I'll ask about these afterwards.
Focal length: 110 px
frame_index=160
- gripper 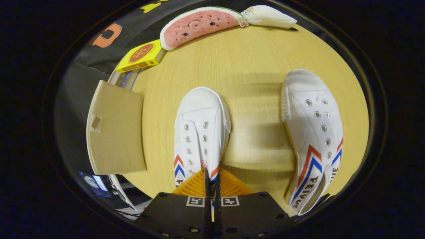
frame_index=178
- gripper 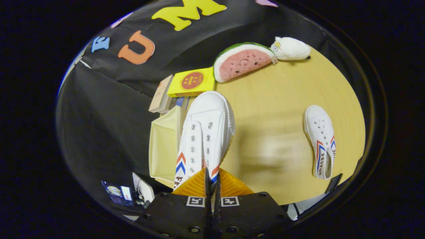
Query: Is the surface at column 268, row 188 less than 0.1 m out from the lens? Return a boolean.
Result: False
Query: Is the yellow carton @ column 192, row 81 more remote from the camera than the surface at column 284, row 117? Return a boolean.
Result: True
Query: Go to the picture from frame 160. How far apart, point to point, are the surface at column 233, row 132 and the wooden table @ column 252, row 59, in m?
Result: About 0.175 m apart.
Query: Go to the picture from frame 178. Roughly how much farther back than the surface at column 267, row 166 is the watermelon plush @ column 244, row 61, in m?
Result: 0.083 m.
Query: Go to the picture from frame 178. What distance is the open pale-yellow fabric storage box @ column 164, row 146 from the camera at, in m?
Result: About 0.413 m.
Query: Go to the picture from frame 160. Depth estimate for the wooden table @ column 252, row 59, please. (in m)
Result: Approximately 0.179 m.
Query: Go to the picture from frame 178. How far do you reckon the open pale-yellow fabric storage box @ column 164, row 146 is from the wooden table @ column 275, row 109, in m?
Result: Roughly 0.462 m.
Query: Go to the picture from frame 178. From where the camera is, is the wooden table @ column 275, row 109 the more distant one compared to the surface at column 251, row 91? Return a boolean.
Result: False
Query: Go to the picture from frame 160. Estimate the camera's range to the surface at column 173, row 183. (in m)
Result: The camera is 0.196 m from the surface at column 173, row 183.
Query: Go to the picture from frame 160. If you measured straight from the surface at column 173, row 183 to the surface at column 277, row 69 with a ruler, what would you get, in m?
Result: Around 0.360 m.
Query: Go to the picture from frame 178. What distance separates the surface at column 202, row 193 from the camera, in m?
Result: That's 0.079 m.
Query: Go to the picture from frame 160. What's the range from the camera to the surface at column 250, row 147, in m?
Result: The camera is 0.158 m from the surface at column 250, row 147.
